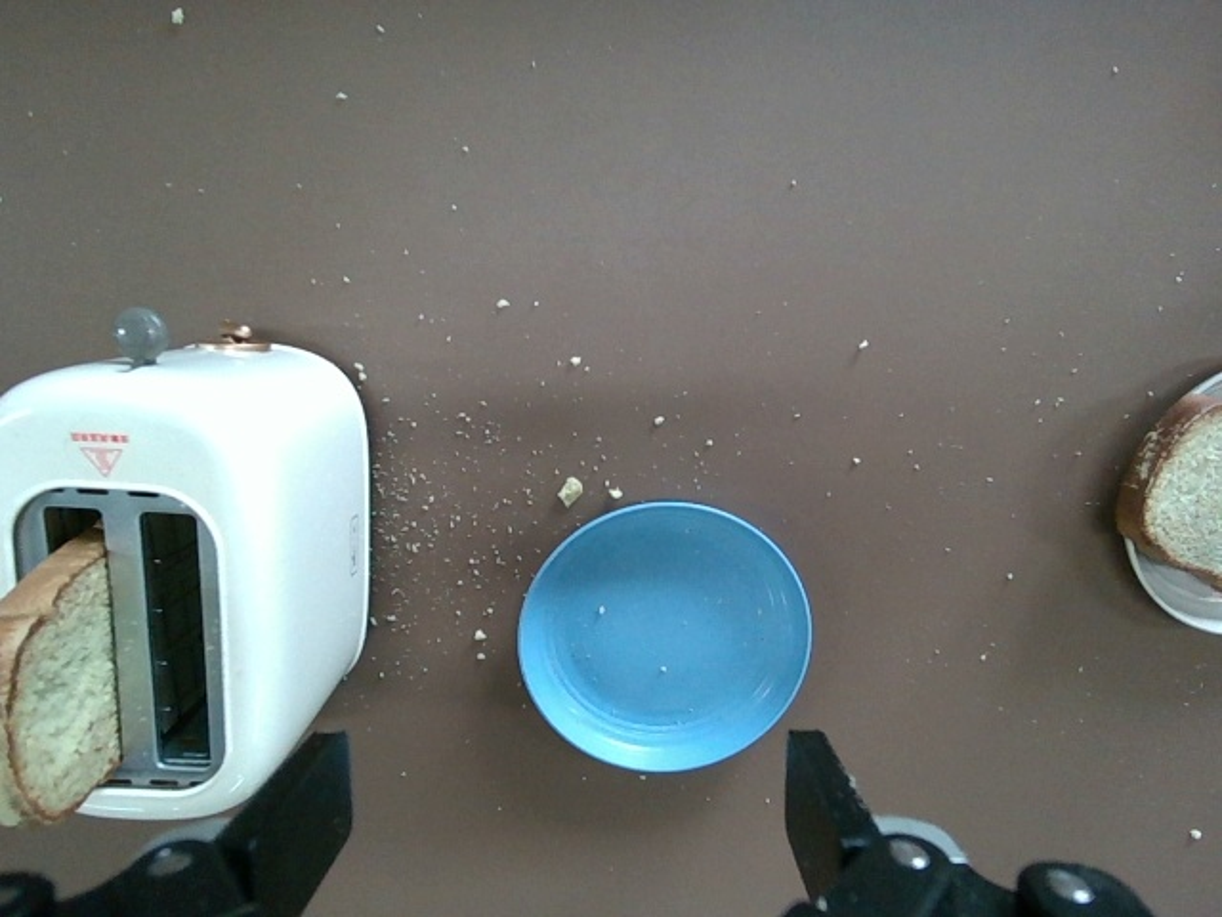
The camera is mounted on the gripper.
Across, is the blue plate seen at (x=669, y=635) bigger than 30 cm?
No.
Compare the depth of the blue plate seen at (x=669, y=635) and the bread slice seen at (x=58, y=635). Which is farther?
The blue plate.
